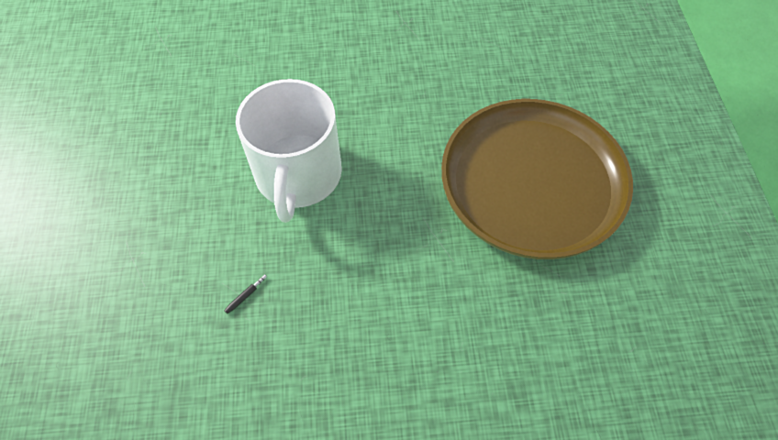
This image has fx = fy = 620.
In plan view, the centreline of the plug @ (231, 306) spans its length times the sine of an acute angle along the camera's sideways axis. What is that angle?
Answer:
about 43°
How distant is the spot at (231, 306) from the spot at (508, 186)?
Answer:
about 276 mm
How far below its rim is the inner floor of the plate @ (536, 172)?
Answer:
about 16 mm
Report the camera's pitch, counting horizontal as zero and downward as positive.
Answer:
about 61°
